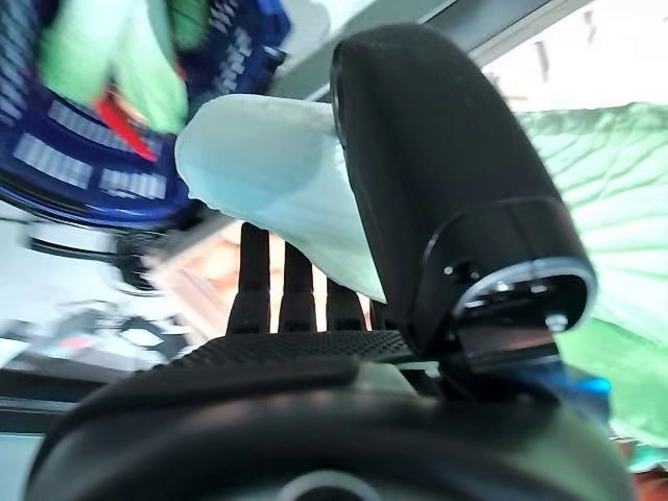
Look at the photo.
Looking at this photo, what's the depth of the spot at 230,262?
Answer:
18.4 inches.
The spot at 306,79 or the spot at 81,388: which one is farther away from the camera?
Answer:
The spot at 81,388.
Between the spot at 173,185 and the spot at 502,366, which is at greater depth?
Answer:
The spot at 173,185.
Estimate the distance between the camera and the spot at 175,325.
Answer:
44.4 inches.
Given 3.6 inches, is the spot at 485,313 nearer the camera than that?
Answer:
Yes.
